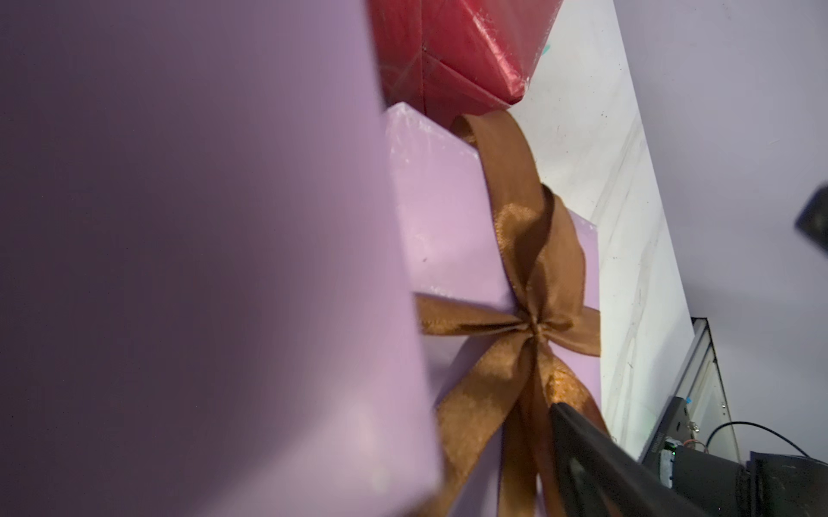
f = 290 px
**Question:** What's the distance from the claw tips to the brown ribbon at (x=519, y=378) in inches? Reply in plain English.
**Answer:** It measures 1.5 in.

